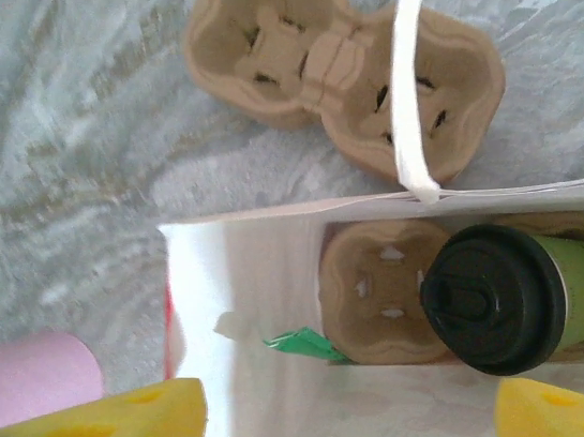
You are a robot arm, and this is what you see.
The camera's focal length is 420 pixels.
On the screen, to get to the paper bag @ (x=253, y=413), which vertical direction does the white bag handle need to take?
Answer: down
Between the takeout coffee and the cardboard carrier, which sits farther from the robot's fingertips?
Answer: cardboard carrier
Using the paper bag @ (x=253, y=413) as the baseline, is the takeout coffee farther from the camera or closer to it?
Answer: farther
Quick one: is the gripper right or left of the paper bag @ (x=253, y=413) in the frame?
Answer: right
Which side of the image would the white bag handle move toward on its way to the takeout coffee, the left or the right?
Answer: right
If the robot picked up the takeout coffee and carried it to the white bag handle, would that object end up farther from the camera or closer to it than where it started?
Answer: closer
